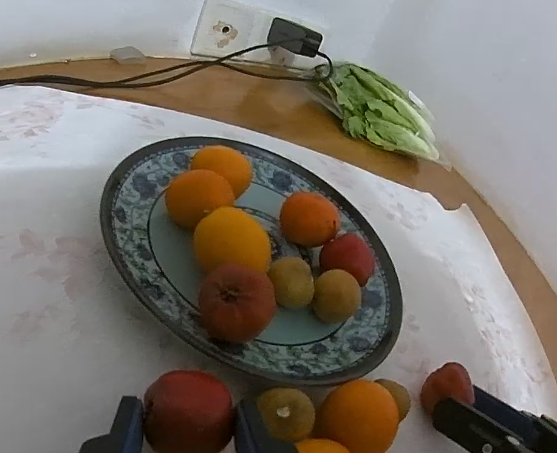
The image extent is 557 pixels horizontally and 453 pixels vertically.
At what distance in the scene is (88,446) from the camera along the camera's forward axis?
0.072m

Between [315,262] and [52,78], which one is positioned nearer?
[315,262]

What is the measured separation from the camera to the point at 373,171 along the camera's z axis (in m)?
0.406

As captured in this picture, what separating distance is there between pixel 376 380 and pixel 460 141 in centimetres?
61.1

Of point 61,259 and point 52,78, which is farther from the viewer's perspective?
point 52,78

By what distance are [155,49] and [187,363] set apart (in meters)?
0.403

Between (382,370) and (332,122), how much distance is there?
34.8 centimetres

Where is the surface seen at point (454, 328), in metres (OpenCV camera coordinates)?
(0.137, 0.067, 0.256)

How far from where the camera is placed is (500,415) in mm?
170

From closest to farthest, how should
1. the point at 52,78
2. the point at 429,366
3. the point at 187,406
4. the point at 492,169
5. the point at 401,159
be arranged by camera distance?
the point at 187,406 < the point at 429,366 < the point at 52,78 < the point at 401,159 < the point at 492,169

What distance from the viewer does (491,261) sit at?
1.245ft

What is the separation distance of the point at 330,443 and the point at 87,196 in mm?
170

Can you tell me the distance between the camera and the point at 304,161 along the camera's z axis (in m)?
0.334

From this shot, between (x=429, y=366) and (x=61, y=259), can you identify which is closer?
(x=61, y=259)

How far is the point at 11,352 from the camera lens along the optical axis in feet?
0.352

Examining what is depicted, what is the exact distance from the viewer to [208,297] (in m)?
0.135

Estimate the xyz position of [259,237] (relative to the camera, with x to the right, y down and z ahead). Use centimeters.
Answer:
(-0.8, 0.5, 16.3)

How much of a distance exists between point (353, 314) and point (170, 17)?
39.4 centimetres

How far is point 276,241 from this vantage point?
0.721ft

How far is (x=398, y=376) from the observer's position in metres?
0.193

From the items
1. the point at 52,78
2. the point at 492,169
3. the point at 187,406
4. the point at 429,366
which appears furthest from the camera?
the point at 492,169

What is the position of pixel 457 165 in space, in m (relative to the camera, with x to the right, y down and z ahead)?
(0.345, -0.132, 0.654)

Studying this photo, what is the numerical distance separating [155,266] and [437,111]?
66.4cm
